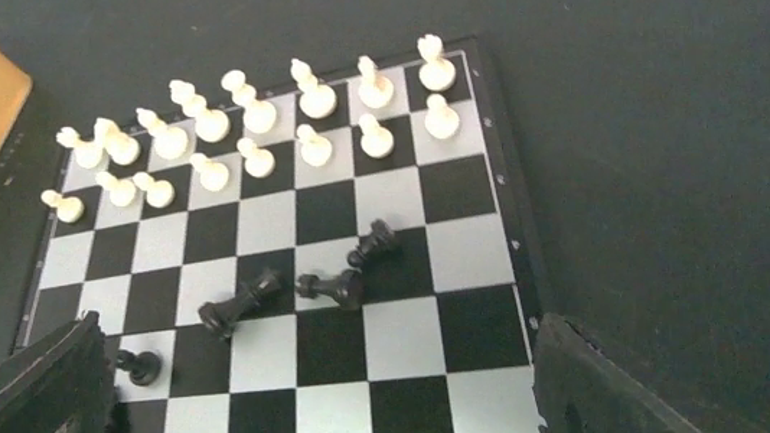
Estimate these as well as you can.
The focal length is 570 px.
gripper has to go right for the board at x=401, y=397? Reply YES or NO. YES
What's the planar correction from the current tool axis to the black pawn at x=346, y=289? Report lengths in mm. 13 mm to the right, 82 mm down
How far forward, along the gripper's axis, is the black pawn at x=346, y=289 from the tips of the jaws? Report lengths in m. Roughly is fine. 0.12 m
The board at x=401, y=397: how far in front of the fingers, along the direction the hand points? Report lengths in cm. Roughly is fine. 9 cm
